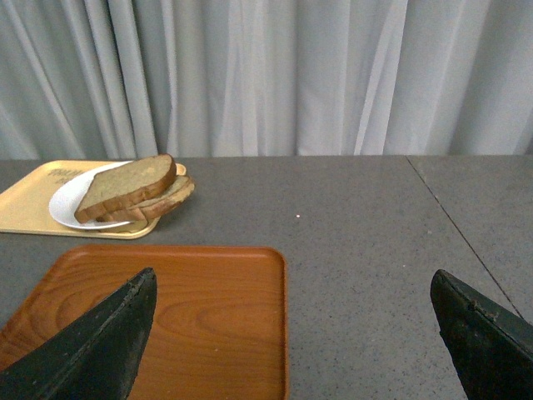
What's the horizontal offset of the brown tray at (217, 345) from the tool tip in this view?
It comes to 5.9 centimetres left.
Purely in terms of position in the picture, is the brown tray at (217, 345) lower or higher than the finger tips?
In the picture, the brown tray at (217, 345) appears lower than the finger tips.
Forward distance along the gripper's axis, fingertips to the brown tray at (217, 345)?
Around 14.6 centimetres to go.
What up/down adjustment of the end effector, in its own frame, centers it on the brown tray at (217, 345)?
It's 22.8 centimetres down in the gripper's frame.
